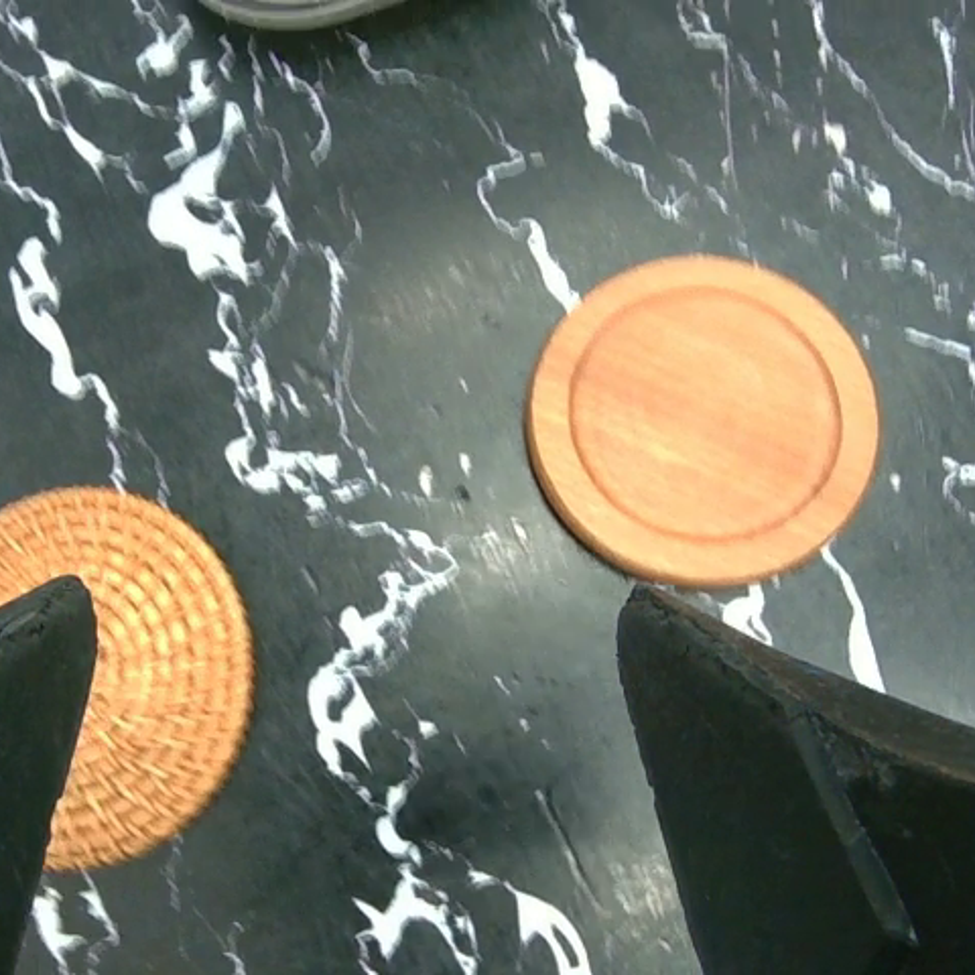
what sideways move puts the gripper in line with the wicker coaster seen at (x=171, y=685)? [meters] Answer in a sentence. Measured sideways from the fingers, the position of the wicker coaster seen at (x=171, y=685) is 0.048 m to the left.
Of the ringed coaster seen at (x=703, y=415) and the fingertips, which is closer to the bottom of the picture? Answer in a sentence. The fingertips are closer to the bottom edge than the ringed coaster seen at (x=703, y=415).
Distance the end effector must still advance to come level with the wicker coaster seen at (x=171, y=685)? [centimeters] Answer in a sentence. The gripper's remaining advance to be level with the wicker coaster seen at (x=171, y=685) is 2.6 cm.
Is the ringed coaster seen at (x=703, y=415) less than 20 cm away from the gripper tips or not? yes
